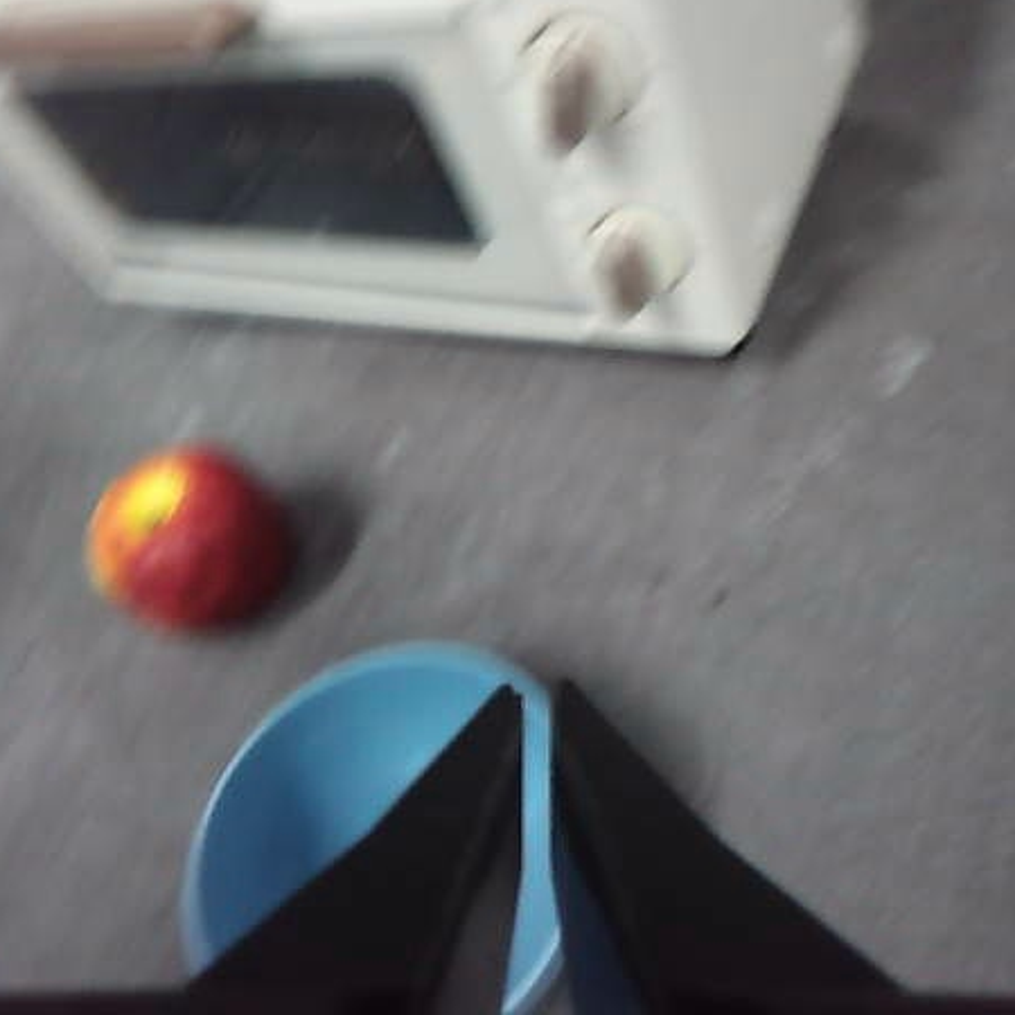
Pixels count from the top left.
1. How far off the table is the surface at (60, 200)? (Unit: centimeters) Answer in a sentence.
It's 7.9 centimetres up.
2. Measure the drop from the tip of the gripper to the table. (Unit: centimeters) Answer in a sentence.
The tips are 20.9 centimetres up.
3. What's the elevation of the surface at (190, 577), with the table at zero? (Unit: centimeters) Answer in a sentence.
It's 4.9 centimetres up.
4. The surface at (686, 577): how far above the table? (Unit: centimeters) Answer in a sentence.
Its height is 0.0 centimetres.
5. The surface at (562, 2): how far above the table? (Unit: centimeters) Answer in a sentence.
Its height is 17.6 centimetres.
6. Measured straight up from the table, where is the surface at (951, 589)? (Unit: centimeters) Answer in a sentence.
It's 0.0 centimetres up.
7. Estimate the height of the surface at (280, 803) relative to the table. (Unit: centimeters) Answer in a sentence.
It's 3.3 centimetres up.
